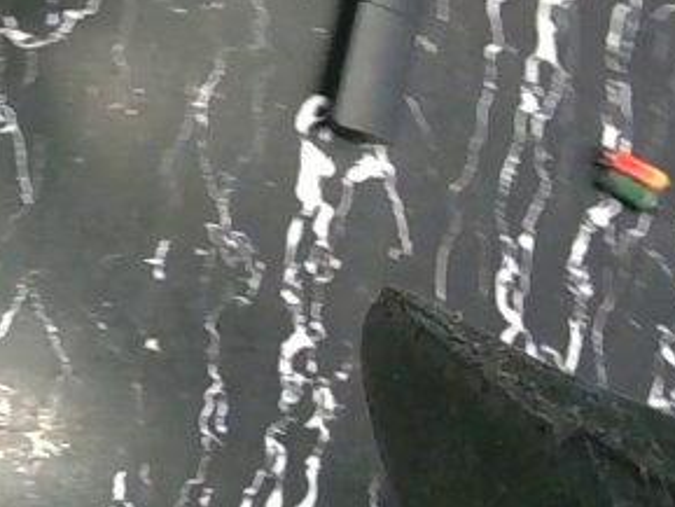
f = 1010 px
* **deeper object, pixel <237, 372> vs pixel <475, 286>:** pixel <475, 286>
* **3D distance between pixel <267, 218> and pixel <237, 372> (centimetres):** 6.7
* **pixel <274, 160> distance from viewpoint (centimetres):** 43.9
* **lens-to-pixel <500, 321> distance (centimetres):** 54.0
